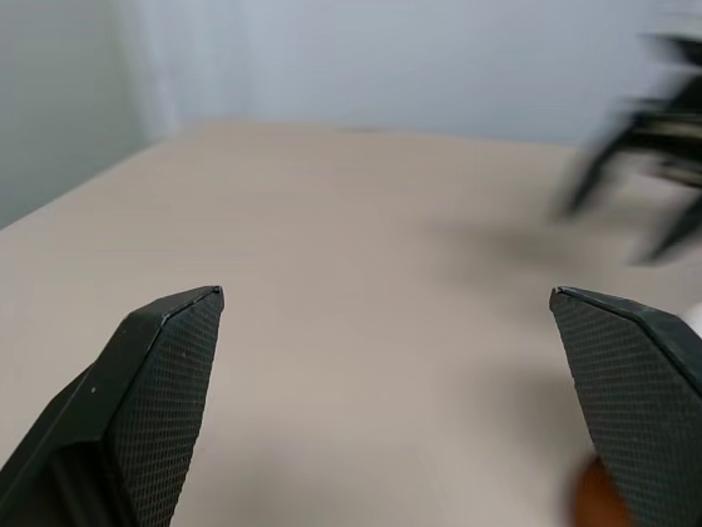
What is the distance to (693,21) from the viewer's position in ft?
0.827

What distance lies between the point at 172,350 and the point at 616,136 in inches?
11.56

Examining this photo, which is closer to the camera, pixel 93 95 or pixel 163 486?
pixel 163 486

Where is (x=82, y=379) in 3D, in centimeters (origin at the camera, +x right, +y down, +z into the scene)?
(-3.7, 1.6, 6.6)

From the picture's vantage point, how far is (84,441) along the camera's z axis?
0.182 ft

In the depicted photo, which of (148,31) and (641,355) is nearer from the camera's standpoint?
(641,355)

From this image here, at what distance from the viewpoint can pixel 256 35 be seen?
0.904 metres

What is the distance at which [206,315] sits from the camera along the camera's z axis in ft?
0.302

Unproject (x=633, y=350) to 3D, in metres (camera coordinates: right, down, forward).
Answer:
(0.043, 0.013, 0.076)

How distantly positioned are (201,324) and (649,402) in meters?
0.073

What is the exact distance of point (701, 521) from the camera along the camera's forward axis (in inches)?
2.48

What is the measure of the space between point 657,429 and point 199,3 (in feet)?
3.419

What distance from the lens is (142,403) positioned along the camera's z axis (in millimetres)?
64

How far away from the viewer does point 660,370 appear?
0.070 metres

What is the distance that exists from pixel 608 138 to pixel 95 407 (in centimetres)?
30.7

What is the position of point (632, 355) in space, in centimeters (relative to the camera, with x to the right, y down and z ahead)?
(4.3, 1.4, 7.6)

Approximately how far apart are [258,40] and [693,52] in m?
0.794

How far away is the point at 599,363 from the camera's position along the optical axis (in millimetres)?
86

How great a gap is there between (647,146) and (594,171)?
3.9 cm

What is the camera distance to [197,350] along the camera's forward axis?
8.6 cm
